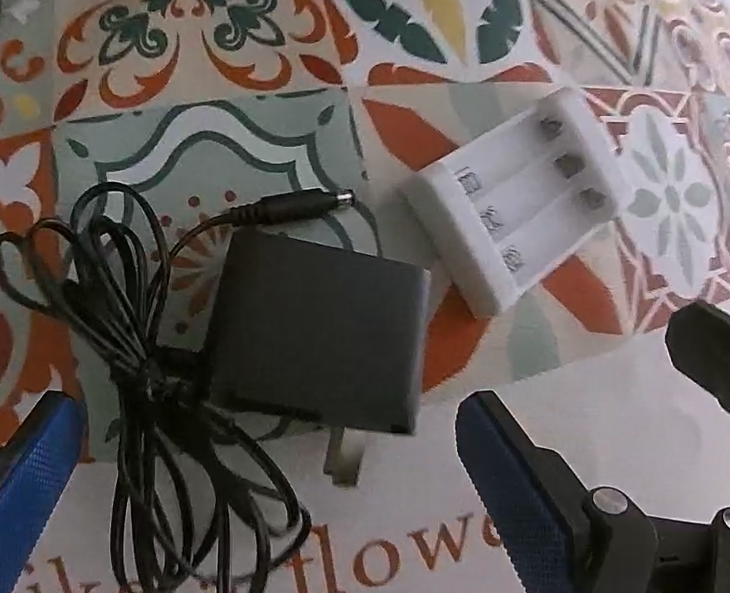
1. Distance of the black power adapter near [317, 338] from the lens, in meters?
0.116 m
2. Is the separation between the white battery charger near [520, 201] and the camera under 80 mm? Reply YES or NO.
NO
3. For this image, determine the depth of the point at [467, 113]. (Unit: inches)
6.4 in
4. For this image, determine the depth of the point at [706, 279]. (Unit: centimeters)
19.3 cm
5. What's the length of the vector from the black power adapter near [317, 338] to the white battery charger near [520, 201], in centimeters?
8.0 cm
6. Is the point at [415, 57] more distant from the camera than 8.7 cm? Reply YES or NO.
YES
